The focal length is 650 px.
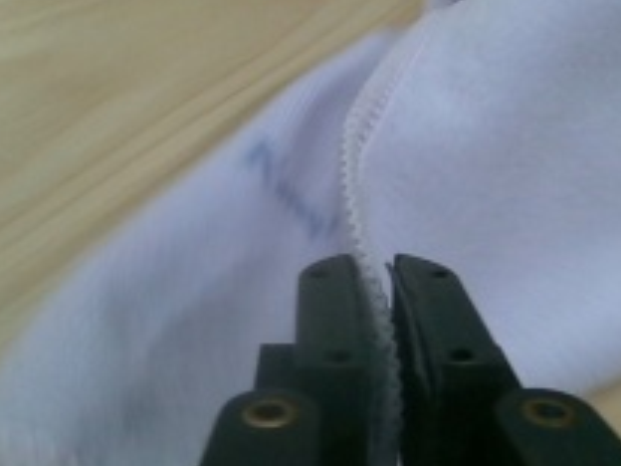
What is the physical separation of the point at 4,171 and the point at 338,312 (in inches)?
3.50

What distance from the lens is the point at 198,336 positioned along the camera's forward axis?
0.113m

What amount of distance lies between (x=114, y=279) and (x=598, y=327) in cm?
10.4

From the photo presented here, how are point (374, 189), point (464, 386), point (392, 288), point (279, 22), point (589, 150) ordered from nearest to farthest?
1. point (464, 386)
2. point (392, 288)
3. point (374, 189)
4. point (589, 150)
5. point (279, 22)

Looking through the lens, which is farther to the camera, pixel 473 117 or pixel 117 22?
pixel 117 22

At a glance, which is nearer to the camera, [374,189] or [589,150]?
[374,189]

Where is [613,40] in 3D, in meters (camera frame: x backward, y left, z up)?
(-0.164, -0.076, 0.048)

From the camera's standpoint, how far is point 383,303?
0.329ft

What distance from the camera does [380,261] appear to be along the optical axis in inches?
4.74

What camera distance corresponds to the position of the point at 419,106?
14.3cm

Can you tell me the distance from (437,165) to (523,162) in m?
0.026

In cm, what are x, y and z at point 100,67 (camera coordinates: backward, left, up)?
(-16.4, 5.3, 4.1)

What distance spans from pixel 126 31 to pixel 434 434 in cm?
14.0

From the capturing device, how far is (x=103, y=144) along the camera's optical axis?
151mm

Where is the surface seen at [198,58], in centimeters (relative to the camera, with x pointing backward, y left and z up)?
(-17.7, 3.0, 4.7)

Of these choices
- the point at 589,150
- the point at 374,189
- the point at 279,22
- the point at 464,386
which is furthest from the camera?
the point at 279,22

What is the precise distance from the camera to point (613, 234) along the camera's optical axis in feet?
0.529

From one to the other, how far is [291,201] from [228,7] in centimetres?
8.0

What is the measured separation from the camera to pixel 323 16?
0.672 ft

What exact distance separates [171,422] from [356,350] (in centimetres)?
3.8

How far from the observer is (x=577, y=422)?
0.066 metres

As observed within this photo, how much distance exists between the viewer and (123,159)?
0.150 m

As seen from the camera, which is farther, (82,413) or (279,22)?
(279,22)
